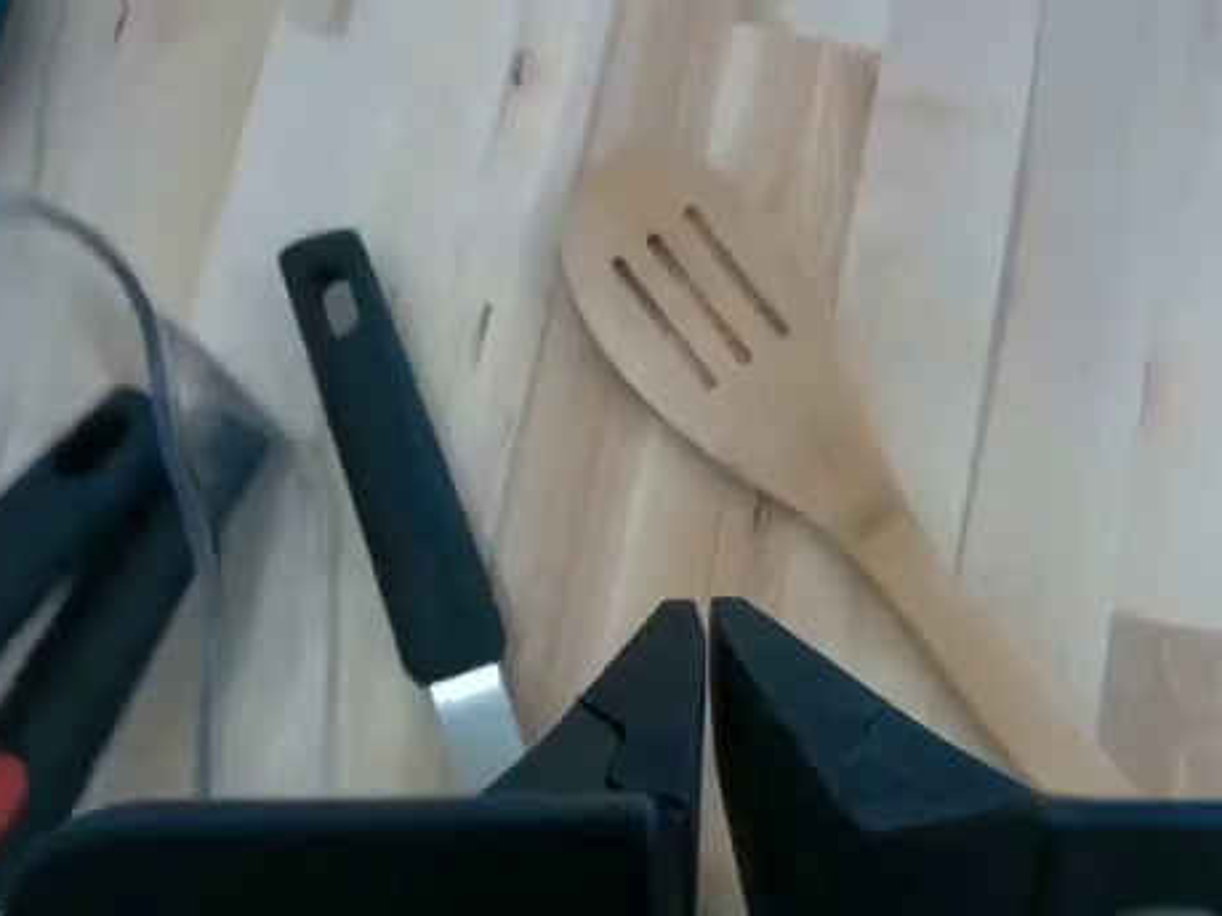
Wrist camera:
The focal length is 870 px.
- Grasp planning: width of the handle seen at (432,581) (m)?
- 0.024 m
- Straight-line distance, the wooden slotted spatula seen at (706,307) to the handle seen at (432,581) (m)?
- 0.103 m
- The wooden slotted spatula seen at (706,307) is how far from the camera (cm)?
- 23.5 cm
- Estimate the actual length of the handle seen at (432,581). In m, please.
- 0.117 m
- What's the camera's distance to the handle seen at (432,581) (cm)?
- 21.3 cm
